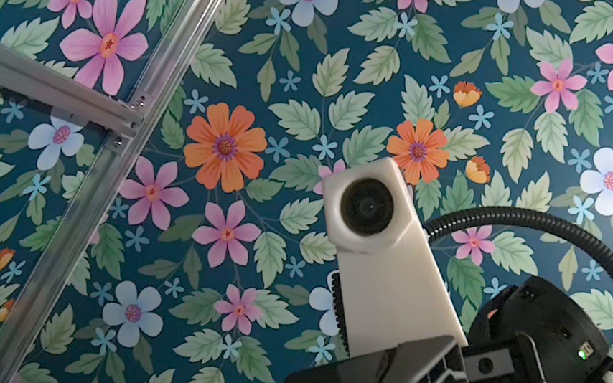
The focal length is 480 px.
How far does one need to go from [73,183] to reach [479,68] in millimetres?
583

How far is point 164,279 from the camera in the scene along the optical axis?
0.73 m

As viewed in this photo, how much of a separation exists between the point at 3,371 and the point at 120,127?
365 mm

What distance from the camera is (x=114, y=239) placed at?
74.2 centimetres

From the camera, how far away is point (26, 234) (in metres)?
0.68

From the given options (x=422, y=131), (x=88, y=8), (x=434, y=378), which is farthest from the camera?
(x=422, y=131)

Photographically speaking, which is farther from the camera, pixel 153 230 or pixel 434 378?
pixel 153 230

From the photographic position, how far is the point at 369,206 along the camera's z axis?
0.20 meters

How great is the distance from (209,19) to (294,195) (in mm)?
266

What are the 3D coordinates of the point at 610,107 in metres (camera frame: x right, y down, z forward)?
(0.439, -0.113, 0.650)

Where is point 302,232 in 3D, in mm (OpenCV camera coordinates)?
(-2, 59, 703)

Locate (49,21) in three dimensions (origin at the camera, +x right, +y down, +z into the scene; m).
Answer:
(-0.252, -0.157, 0.545)

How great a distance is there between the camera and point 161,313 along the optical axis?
724 mm

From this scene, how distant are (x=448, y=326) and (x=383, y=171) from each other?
0.217ft

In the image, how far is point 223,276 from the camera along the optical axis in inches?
28.15

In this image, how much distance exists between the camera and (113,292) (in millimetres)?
736

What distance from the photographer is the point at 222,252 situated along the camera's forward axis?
0.72 m

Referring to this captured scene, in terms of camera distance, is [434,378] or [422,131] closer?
[434,378]

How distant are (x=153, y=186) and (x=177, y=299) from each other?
15.7cm

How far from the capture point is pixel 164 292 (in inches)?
28.58

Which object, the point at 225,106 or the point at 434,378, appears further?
the point at 225,106

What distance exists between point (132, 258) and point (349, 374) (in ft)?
2.04

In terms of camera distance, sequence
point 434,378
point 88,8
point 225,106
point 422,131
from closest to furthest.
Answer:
1. point 434,378
2. point 88,8
3. point 422,131
4. point 225,106
